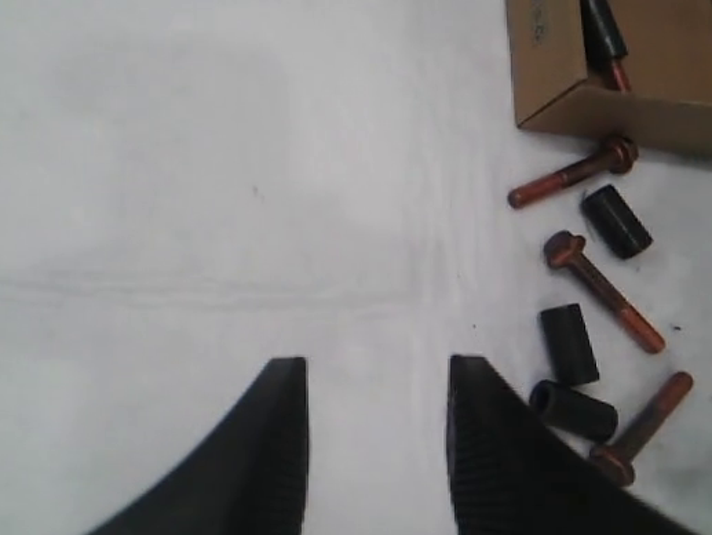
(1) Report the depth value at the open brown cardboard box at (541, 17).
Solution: Somewhere near 318 mm.
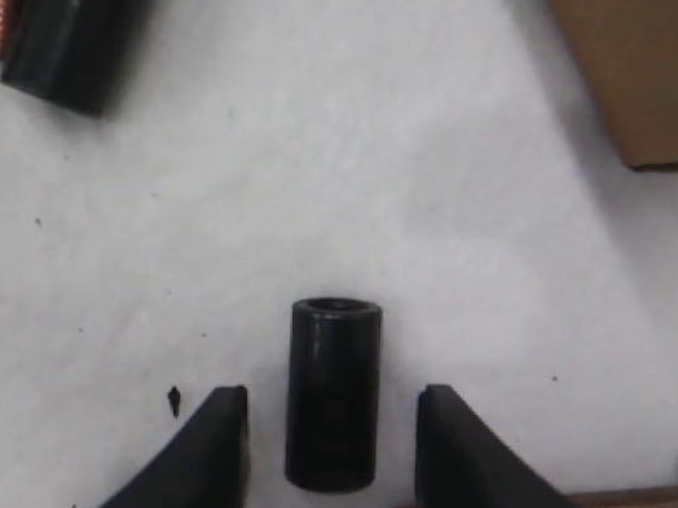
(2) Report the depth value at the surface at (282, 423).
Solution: Somewhere near 141 mm.
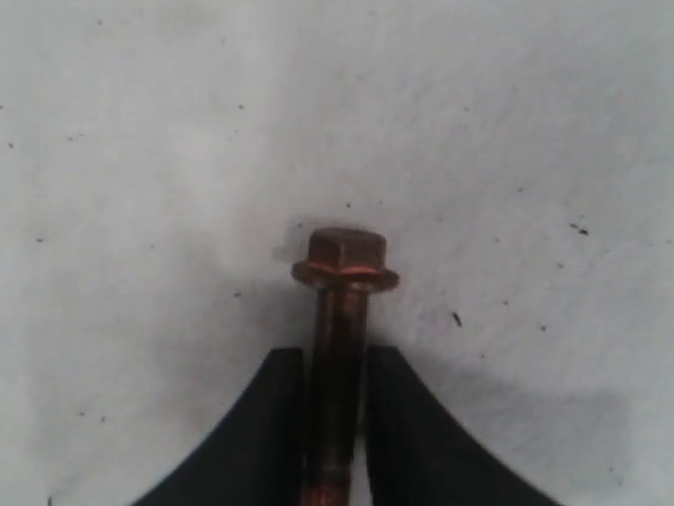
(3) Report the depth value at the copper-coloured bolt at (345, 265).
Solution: Somewhere near 102 mm.
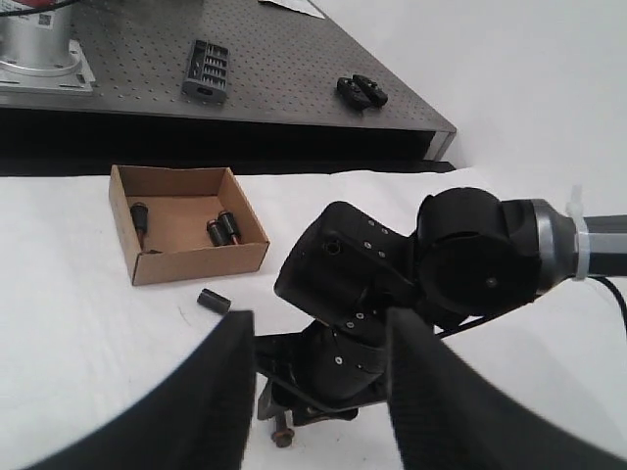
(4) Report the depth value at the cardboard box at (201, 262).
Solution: Somewhere near 532 mm.
